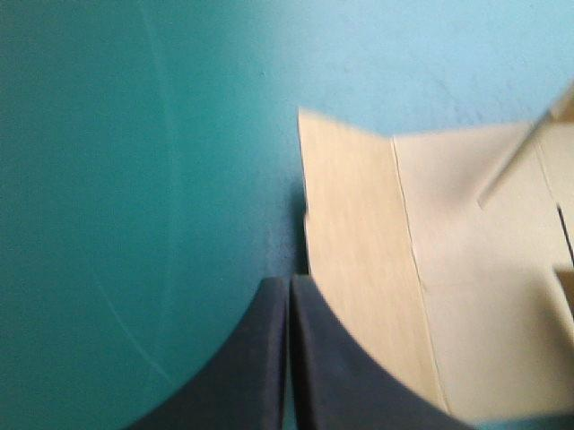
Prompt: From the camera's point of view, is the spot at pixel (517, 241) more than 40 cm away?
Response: No.

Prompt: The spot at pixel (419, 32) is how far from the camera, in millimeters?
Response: 356 mm.

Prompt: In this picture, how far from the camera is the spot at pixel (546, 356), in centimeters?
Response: 28.7 cm.

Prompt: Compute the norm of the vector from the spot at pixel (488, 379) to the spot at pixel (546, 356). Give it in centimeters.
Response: 4.1 cm.

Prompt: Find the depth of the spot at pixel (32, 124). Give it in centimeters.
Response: 34.3 cm.

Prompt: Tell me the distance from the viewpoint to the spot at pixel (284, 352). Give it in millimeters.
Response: 100 mm.

